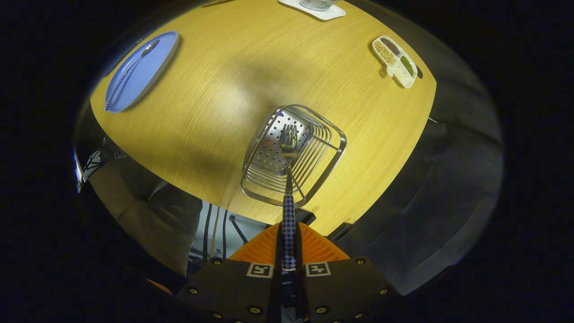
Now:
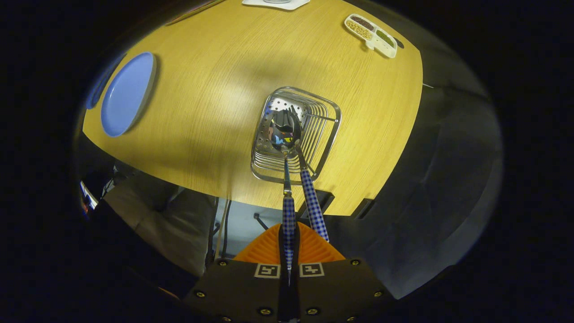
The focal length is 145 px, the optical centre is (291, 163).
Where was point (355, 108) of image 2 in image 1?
[357, 135]
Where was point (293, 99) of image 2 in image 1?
[298, 115]
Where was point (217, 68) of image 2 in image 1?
[229, 65]
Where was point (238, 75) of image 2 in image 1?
[249, 77]
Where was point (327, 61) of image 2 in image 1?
[342, 81]
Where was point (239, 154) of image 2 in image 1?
[228, 162]
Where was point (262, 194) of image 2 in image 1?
[244, 204]
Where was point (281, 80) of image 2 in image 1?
[291, 92]
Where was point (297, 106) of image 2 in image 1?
[300, 124]
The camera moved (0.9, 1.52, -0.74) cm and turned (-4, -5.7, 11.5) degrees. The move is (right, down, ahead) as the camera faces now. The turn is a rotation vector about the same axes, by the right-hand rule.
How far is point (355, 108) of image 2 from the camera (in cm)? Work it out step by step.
Same point in image 1: (357, 135)
Lens distortion: too large to triangulate
Depth ≈ 23.1 cm
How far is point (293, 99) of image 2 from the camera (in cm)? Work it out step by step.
Same point in image 1: (298, 115)
Lens distortion: too large to triangulate
Depth ≈ 19.1 cm
